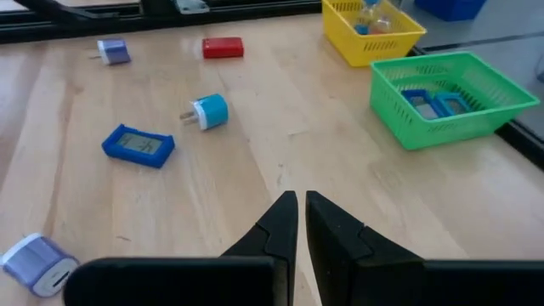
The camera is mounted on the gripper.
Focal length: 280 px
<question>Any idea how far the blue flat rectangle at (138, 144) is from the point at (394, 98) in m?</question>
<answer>The distance is about 0.277 metres.</answer>
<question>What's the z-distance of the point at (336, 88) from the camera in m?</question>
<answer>It's about 0.387 metres away.</answer>
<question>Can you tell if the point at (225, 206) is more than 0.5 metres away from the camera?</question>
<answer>No</answer>
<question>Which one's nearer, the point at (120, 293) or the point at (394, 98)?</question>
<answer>It looks like the point at (120, 293) is nearer.</answer>
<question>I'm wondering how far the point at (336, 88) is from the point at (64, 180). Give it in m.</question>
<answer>About 0.336 metres, straight-line.</answer>
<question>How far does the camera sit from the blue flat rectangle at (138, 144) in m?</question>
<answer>0.282 metres, roughly.</answer>
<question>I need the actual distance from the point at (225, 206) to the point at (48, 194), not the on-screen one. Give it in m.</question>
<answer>Estimated: 0.164 metres.</answer>
